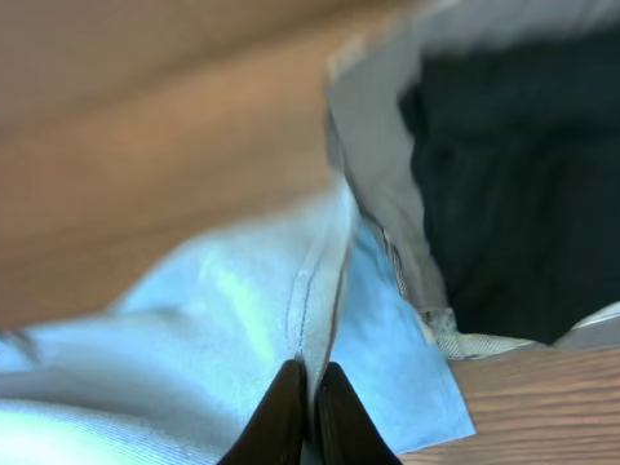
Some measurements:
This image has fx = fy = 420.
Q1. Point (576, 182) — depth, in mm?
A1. 261 mm

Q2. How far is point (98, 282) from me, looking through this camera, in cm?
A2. 46.0 cm

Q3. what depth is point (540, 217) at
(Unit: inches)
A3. 10.2 in

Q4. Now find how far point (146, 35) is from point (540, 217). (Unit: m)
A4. 0.377 m

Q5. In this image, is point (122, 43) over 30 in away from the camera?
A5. No

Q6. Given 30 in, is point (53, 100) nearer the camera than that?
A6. Yes

